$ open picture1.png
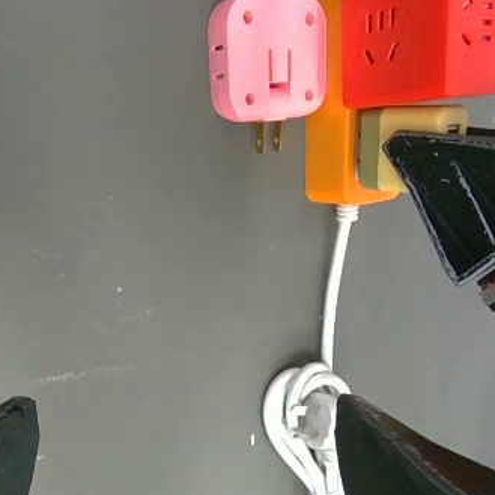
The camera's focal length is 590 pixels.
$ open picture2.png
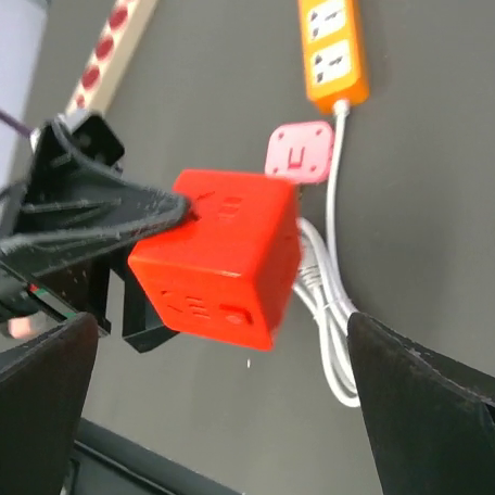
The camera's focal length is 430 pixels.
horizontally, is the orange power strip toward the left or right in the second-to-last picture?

Right

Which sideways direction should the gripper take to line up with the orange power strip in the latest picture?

Right

